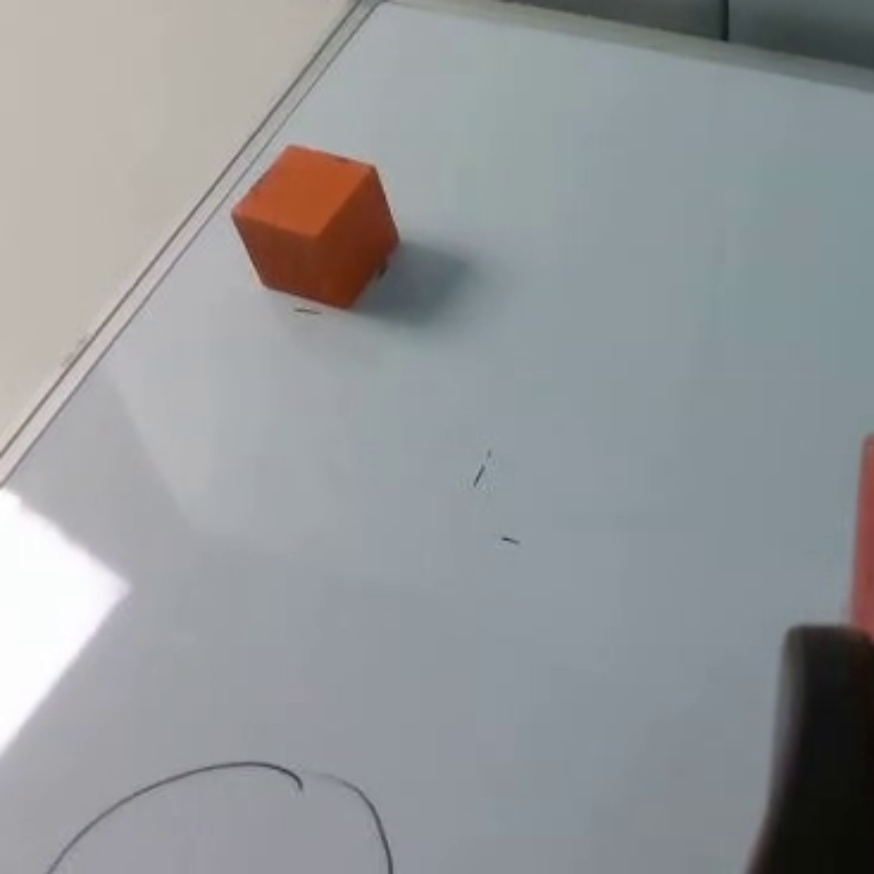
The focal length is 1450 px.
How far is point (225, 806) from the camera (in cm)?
54.2
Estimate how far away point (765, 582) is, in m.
0.583
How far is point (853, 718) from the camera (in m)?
0.098
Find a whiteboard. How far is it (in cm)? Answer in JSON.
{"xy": [425, 577], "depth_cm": 59.7}
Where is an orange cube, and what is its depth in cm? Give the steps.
Position in the image: (313, 220)
Edge pixels: (268, 284), (370, 167)
Size in pixels = √((370 - 268)² + (284 - 167)²) = 155 px
True size ≈ 7.7 cm
Distance from the camera = focal length · true size / size in pixels = 1450 · 7.7 / 155 = 72.0 cm
